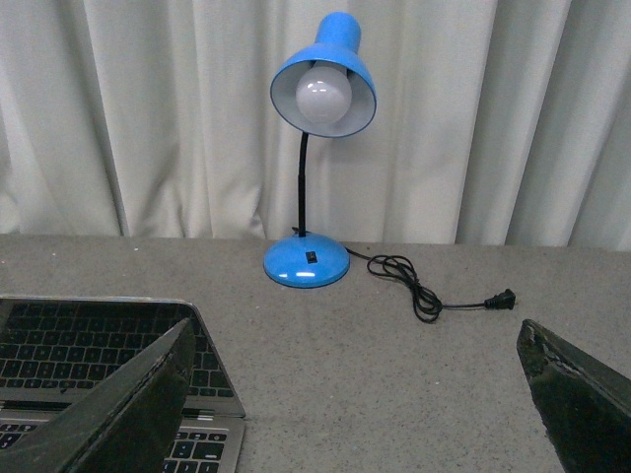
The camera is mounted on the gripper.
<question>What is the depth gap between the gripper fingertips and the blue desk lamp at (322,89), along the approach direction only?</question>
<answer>363mm.</answer>
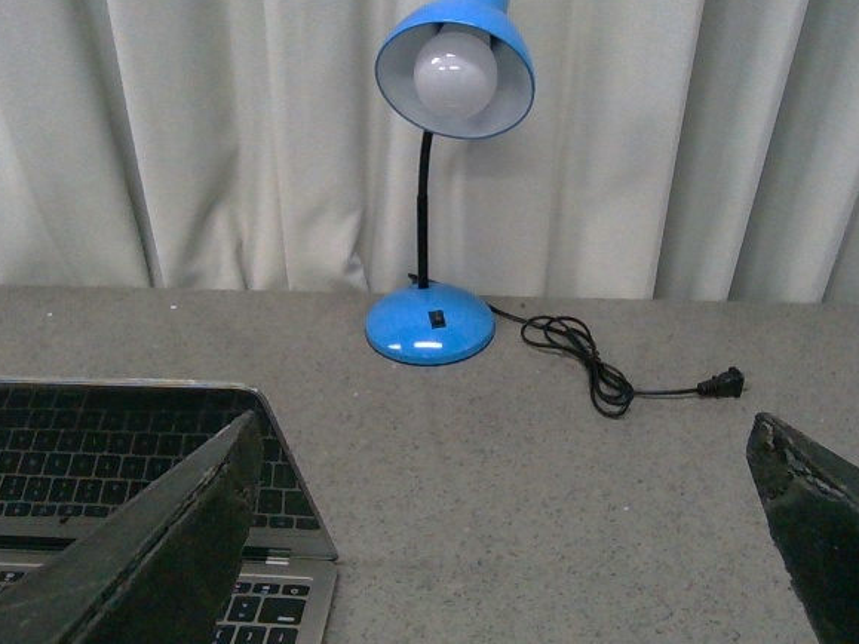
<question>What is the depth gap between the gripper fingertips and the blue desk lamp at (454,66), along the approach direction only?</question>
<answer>362mm.</answer>
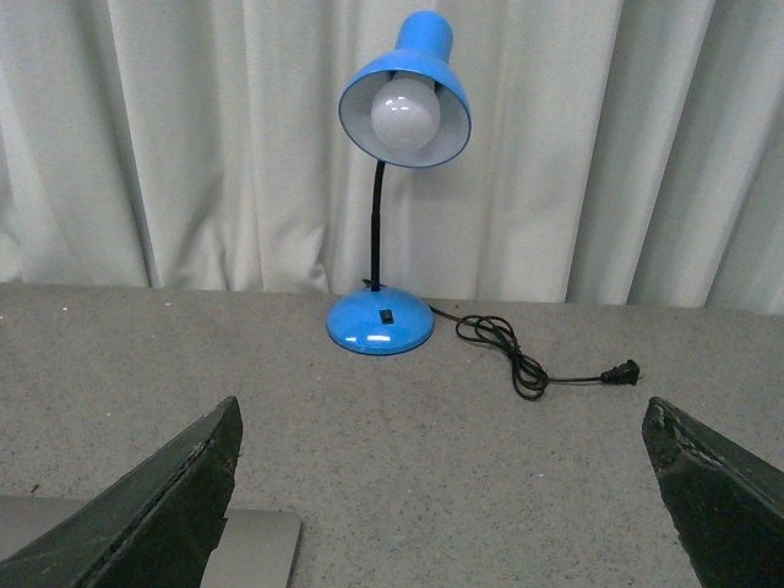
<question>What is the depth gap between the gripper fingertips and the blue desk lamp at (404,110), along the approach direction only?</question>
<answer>359mm.</answer>
